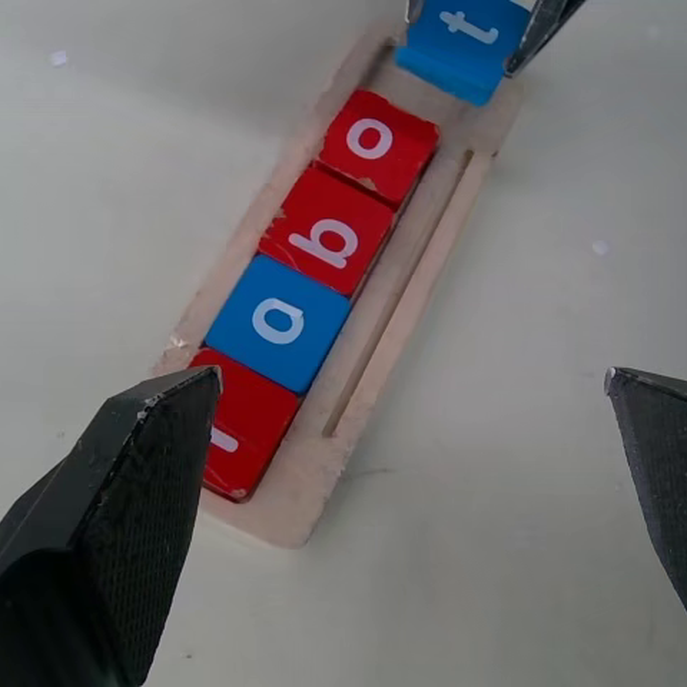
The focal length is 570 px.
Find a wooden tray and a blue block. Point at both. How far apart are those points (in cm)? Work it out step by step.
Wooden tray: at (282, 514), depth ≈ 14.9 cm
Blue block: at (279, 322), depth ≈ 15.6 cm
Offset in the image plane ≈ 5.1 cm
Depth offset = 15.6 − 14.9 = 0.7 cm
Distance = √(offset in the image plane² + depth offset²) = √(5.1² + 0.7²) = 5.1 cm
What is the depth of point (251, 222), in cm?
16.9
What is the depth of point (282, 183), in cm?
17.4
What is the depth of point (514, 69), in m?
0.16
